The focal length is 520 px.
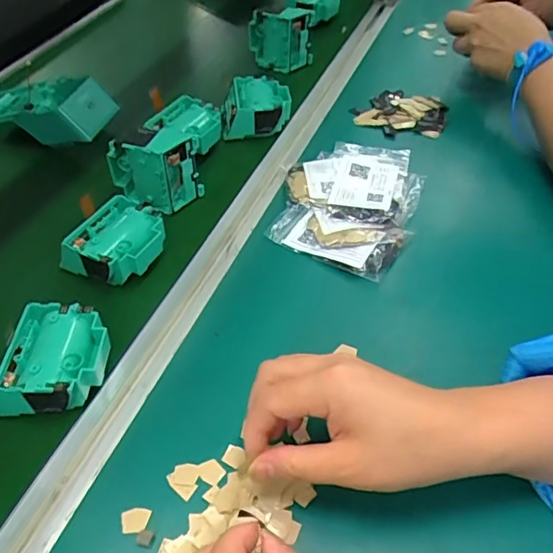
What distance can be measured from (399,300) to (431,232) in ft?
0.320

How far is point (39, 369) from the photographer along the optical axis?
35.5cm

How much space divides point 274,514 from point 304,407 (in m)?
0.086

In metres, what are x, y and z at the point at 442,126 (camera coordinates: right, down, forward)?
(0.199, -0.180, 0.624)

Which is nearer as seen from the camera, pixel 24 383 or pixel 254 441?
pixel 254 441

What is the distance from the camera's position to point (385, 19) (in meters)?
0.822

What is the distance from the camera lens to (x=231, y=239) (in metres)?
0.493

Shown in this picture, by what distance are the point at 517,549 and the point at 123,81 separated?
0.917 meters

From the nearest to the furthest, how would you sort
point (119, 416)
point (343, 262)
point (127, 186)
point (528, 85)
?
point (119, 416)
point (343, 262)
point (127, 186)
point (528, 85)

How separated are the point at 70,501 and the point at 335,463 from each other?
0.172 metres

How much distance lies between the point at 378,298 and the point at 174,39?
667 millimetres

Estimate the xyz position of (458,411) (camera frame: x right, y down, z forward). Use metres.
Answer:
(0.104, 0.077, 0.296)

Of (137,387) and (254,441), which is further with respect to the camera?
(137,387)

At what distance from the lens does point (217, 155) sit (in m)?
0.579

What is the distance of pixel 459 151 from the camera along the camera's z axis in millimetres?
602

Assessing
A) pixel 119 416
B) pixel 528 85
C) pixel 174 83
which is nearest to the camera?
pixel 119 416

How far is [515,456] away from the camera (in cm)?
29.4

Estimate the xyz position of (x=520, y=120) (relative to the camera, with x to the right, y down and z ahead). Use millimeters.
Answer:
(288, -184, 613)

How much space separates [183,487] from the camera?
0.338 m

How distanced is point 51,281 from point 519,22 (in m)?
0.533

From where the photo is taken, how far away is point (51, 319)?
0.383 m

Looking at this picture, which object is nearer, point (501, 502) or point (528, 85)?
point (501, 502)

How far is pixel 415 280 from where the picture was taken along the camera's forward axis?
0.476 m
